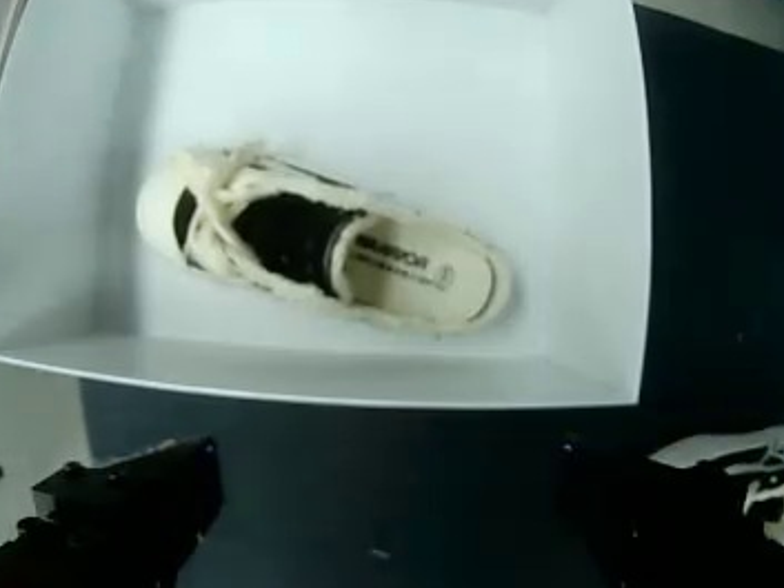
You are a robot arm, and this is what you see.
Moving the shoe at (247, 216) away from the photo's centre by pushing: which side is the pusher on, left or right?
[1] right [2] left
1
Using clock directions with 12 straight ahead, is the shoe nearer 9 o'clock or 3 o'clock for someone behind the camera facing the same way?
[1] 9 o'clock [2] 3 o'clock
1
If you read the image row by row starting at the top edge, which of the shoebox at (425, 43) or the shoe comes up first?
[1] the shoe [2] the shoebox
2
In a y-up frame laid over the photo, is the y component of the offset vector from the shoe toward the shoebox positive or negative?
[1] positive [2] negative
1
